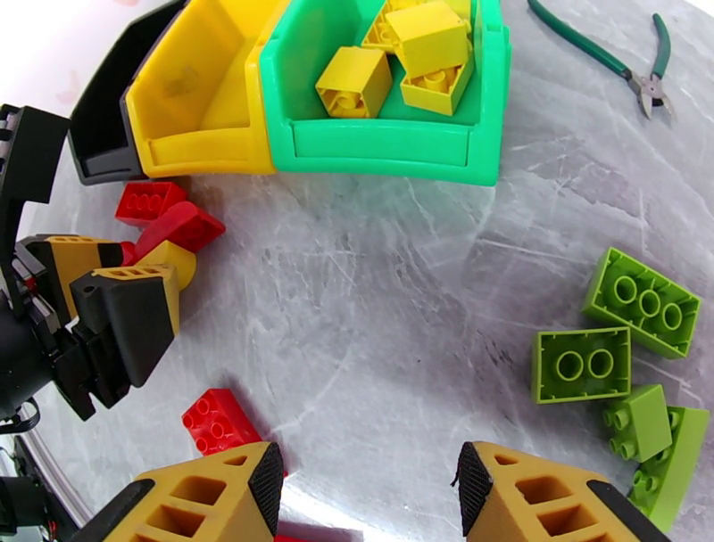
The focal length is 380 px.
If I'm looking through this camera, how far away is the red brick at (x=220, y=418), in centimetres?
18.5 centimetres
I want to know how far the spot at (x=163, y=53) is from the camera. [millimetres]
212 millimetres
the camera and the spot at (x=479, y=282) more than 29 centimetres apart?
no
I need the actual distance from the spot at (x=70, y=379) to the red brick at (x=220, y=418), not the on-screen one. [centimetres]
8.8 centimetres
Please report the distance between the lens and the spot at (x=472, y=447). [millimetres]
84 millimetres
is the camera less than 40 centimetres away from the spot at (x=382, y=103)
yes
